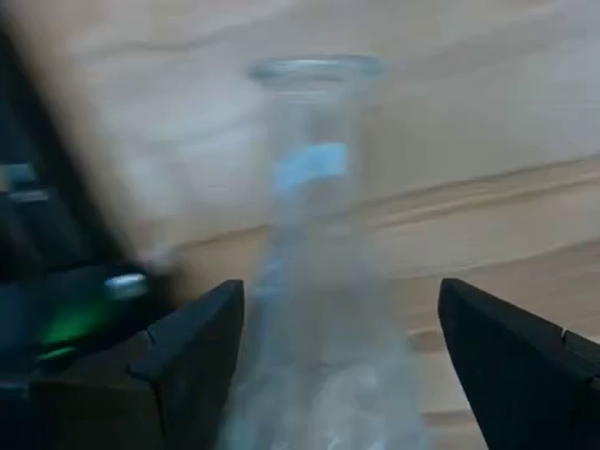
What distance is the vase near (319, 251) from the camera at? (in cm) Reply in plain English.

Depth: 15.3 cm.

